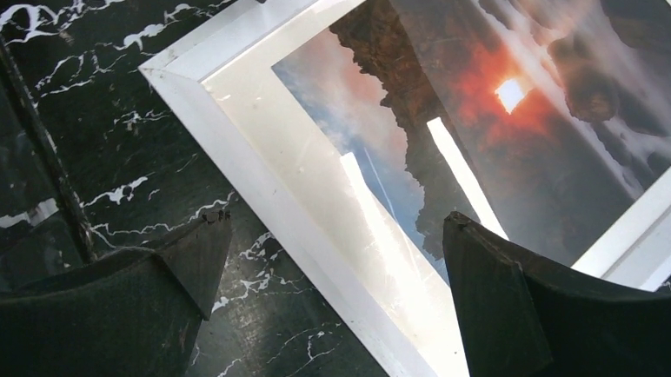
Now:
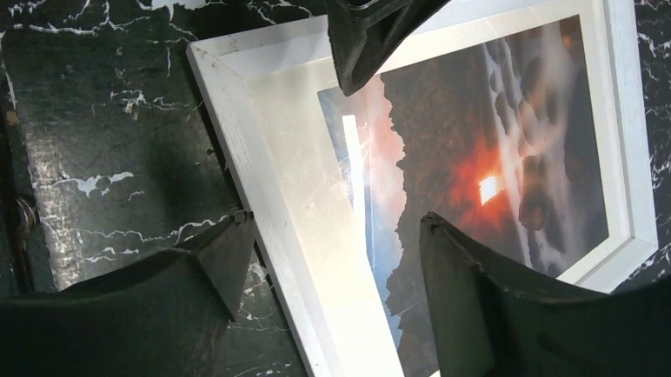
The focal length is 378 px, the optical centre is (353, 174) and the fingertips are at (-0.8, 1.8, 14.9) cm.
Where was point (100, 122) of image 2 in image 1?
[112, 144]
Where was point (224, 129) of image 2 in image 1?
[189, 127]
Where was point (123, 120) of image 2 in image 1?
[128, 137]
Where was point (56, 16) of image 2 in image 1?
[65, 79]
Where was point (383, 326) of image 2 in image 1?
[430, 273]
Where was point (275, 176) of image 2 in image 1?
[256, 153]
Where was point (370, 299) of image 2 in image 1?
[402, 247]
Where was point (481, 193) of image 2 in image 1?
[502, 101]
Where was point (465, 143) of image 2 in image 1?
[457, 57]
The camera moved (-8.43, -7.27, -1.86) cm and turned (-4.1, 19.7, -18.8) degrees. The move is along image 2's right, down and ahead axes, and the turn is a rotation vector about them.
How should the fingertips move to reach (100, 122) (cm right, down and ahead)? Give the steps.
Match in image 1: (112, 144)
Lens distortion: small
Corrected for the turn = (112, 144) rotated by (4.1, -19.7, 18.8) degrees = (-98, -32)
Shift in x = -98 − 100 = -198 px
Pixels from centre = -98 − 353 = -451 px
Depth = (focal length × move right − pixels from centre × move ahead) ÷ shift = (378 × (-8.43) − (-451) × (-1.86)) ÷ (-198) = (-3186.54 − 838.86) ÷ (-198) = -4025.4 ÷ (-198) = 20.3 cm
Right of the camera = (x − centre x) × depth ÷ focal length = (100 − 353) × 20.3 ÷ 378 = -13.6 cm
Down from the camera = (y − centre y) × depth ÷ focal length = (122 − 174) × 20.3 ÷ 378 = -2.8 cm
Offset = (right, down, depth) − fingertips = (-13.6, -2.8, 20.3) − (-0.8, 1.8, 14.9) = (-12.8, -4.6, 5.4) cm
Between the fingers? no
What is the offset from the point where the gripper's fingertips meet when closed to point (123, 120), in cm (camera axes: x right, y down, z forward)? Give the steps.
Match in image 1: (128, 137)
Lens distortion: small
Corrected for the turn = (128, 137) rotated by (4.1, -19.7, 18.8) degrees = (-67, -30)
Shift in x = -67 − 123 = -190 px
Pixels from centre = -67 − 353 = -420 px
Depth = (focal length × move right − pixels from centre × move ahead) ÷ shift = (378 × (-8.43) − (-420) × (-1.86)) ÷ (-190) = (-3186.54 − 781.2) ÷ (-190) = -3967.74 ÷ (-190) = 20.9 cm
Right of the camera = (x − centre x) × depth ÷ focal length = (123 − 353) × 20.9 ÷ 378 = -12.7 cm
Down from the camera = (y − centre y) × depth ÷ focal length = (120 − 174) × 20.9 ÷ 378 = -3.0 cm
Offset = (right, down, depth) − fingertips = (-12.7, -3.0, 20.9) − (-0.8, 1.8, 14.9) = (-11.9, -4.8, 6.0) cm
Between the fingers? no
